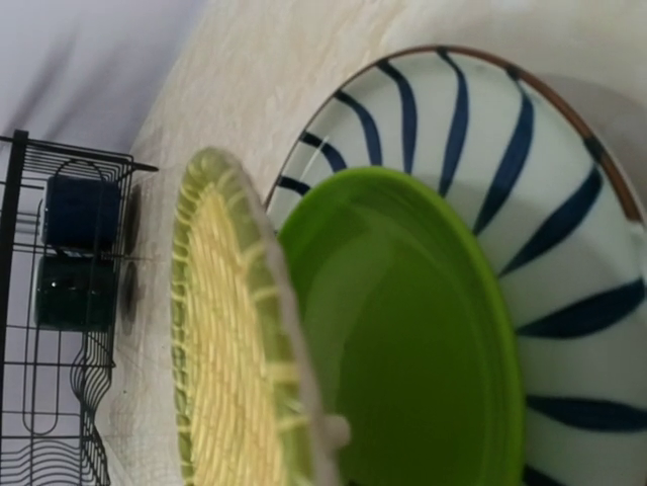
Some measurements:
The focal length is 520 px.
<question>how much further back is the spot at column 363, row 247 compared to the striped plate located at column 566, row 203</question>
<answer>about 6.9 cm</answer>
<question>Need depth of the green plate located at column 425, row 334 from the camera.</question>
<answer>about 15.7 cm</answer>
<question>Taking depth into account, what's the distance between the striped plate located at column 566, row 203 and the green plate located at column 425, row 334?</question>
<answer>about 6.2 cm</answer>
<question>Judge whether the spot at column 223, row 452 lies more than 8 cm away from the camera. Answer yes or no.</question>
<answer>yes</answer>
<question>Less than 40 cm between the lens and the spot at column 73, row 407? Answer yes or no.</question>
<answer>no</answer>
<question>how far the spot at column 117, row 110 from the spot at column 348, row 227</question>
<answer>about 56.9 cm</answer>
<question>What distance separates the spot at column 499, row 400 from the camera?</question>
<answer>about 12.8 cm</answer>
